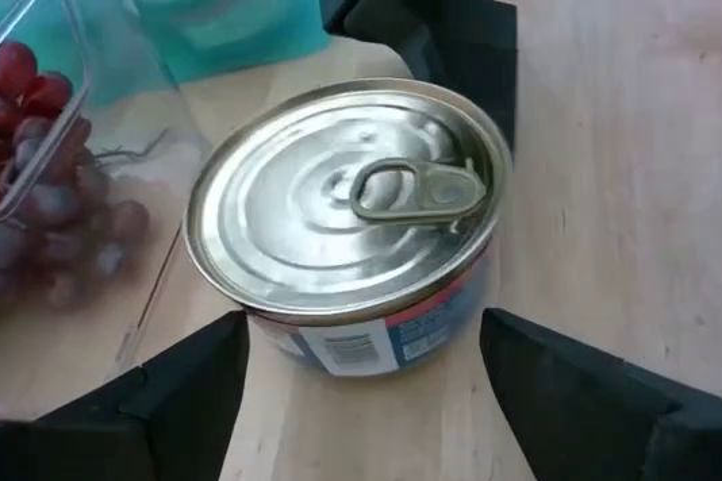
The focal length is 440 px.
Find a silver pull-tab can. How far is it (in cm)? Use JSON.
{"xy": [354, 222], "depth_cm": 11.1}
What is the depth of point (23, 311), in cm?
19.0
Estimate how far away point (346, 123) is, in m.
0.13
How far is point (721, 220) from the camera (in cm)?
12.6
